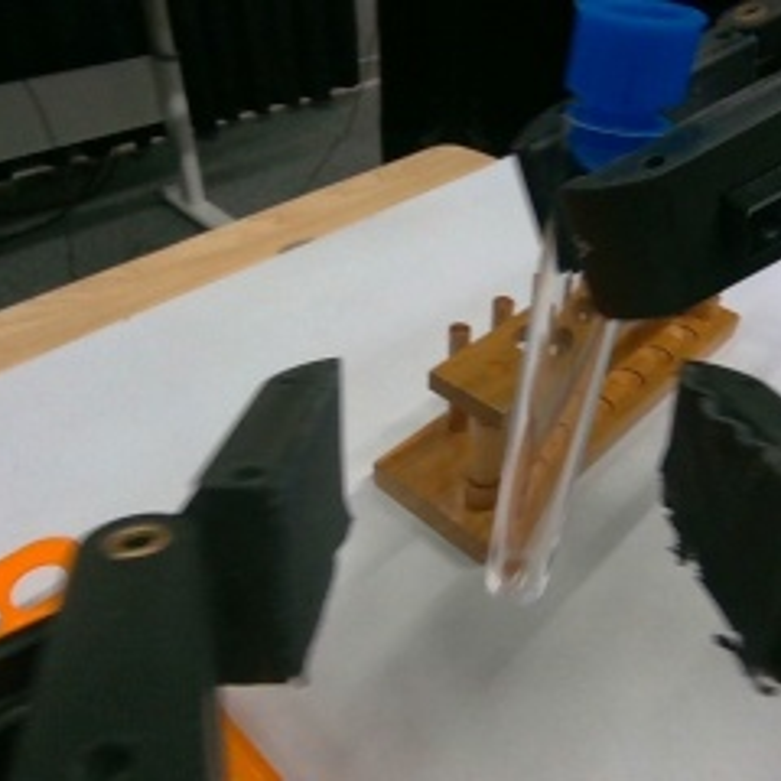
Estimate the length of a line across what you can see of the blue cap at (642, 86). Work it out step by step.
Real size ≈ 1.7 cm
Edge pixels: (566, 75), (685, 93)
Apparent size = sqrt((685 - 566)^2 + (93 - 75)^2) = 120 px
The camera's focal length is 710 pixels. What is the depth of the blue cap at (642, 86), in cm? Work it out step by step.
Depth = focal length * real size / apparent size = 710 * 1.7 / 120 = 10.1 cm
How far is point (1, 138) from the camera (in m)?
1.51
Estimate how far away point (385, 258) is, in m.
0.49
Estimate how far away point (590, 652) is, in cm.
27.0
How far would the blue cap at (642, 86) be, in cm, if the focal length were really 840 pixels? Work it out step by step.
Depth = focal length * real size / apparent size = 840 * 1.7 / 120 = 11.9 cm
